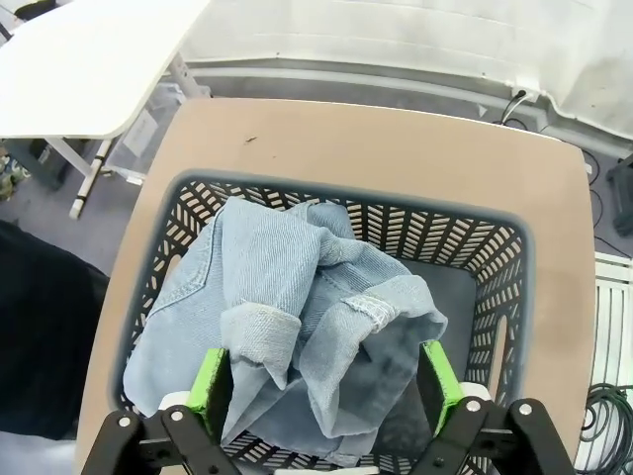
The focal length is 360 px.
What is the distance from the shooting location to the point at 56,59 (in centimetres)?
69.2

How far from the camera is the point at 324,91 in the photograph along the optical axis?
160.5 centimetres

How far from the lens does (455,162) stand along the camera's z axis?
40.3 centimetres

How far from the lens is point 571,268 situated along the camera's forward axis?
338mm

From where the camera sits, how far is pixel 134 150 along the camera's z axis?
1.57 m

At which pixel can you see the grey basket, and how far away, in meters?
(500, 262), 0.282 meters

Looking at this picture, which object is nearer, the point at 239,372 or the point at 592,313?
the point at 239,372

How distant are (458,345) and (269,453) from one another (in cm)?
20.8

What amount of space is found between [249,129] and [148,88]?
0.839 ft

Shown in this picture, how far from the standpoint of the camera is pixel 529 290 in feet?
0.72

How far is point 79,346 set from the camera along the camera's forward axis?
18.89 inches

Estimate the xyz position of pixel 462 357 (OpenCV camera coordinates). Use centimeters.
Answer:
(14.7, 11.9, 32.4)

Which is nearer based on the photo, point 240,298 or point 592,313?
point 240,298

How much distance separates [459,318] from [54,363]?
556 millimetres

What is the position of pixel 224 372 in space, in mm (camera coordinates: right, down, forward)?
(-35, 52, 128)

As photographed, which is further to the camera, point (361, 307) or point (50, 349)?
point (50, 349)

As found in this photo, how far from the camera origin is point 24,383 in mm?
349

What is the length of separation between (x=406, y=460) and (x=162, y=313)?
10.10 inches
